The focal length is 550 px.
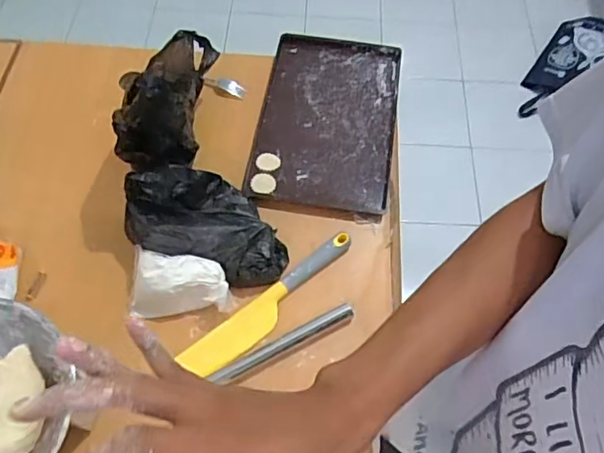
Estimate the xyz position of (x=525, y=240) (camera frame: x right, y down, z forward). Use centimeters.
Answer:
(17.2, 1.0, 41.5)

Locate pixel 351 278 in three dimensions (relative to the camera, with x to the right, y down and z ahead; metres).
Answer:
(0.078, 0.079, 0.849)

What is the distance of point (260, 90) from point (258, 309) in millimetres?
425

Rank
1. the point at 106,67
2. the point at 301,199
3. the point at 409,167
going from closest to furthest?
the point at 301,199
the point at 106,67
the point at 409,167

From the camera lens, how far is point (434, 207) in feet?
6.62

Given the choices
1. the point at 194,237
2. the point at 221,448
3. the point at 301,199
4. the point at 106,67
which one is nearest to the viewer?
the point at 221,448

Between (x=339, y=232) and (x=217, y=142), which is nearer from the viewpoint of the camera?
(x=339, y=232)

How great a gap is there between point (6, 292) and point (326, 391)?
64.0cm

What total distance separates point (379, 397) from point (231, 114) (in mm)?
774

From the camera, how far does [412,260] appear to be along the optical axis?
1.81 m

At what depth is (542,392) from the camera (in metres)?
0.36

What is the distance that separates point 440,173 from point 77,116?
1316 mm

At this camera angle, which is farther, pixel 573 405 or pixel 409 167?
pixel 409 167

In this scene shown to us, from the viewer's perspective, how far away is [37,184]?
3.385ft

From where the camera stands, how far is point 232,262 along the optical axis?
82.6cm

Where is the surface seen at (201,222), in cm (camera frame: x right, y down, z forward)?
(-15.1, -0.7, 82.6)

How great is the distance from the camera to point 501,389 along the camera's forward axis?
1.330 feet

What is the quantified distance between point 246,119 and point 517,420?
78.6 cm

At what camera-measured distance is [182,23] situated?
247.0cm

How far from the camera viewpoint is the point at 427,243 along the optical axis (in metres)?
1.80

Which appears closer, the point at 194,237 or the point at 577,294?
the point at 577,294

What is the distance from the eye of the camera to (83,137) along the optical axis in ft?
3.42

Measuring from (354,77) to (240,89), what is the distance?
220 millimetres
